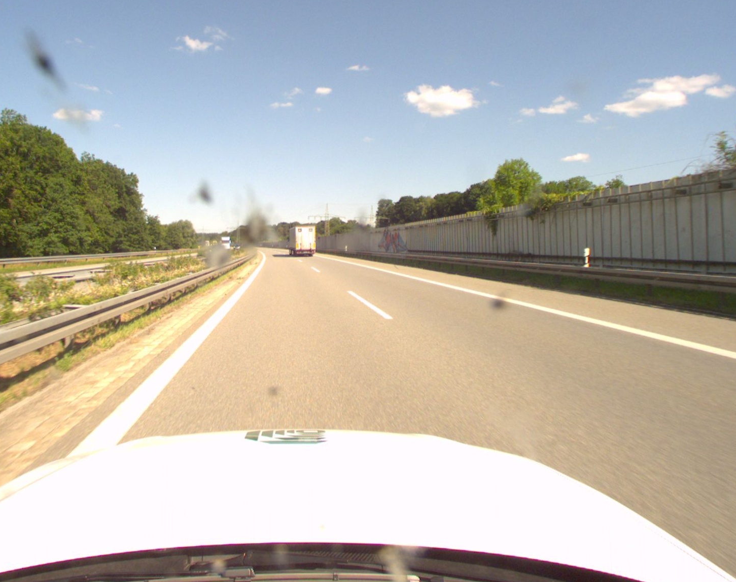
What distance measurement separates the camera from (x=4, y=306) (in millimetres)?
5097

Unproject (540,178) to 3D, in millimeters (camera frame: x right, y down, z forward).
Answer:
(9883, -6710, 31195)

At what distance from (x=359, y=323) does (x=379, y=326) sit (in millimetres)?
403

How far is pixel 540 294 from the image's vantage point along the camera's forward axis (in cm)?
1480

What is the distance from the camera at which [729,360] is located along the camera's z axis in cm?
703

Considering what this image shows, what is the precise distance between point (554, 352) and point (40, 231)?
71.5 metres

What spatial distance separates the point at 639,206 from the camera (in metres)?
16.5

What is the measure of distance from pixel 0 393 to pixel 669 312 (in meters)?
11.7

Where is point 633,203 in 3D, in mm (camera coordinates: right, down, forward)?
(7895, -2740, 16657)

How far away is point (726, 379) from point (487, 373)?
2.37 metres

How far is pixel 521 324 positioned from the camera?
9.52m

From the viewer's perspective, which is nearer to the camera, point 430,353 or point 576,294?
point 430,353

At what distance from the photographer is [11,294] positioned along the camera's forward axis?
19.3 feet

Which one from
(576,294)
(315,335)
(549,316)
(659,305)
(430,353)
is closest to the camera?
(430,353)

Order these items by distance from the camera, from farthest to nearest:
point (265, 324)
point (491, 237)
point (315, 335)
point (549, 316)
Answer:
point (491, 237)
point (549, 316)
point (265, 324)
point (315, 335)

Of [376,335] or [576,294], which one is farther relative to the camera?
[576,294]

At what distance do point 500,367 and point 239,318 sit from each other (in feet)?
18.4

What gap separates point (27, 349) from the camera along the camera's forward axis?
446 centimetres

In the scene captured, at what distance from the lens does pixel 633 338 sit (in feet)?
27.5

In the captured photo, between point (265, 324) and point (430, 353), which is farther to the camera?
point (265, 324)

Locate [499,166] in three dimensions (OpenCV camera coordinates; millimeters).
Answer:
(7850, -7697, 32001)

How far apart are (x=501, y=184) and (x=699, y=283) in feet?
65.6

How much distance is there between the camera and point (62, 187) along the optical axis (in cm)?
6048
